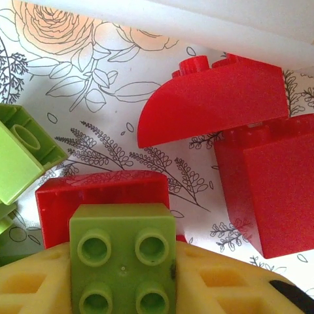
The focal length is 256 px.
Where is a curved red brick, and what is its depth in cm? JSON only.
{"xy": [216, 98], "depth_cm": 7.8}
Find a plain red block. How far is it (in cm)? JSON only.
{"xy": [281, 190], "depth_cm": 8.0}
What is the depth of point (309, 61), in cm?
6.8
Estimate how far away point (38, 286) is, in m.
0.070
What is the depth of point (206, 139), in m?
0.111
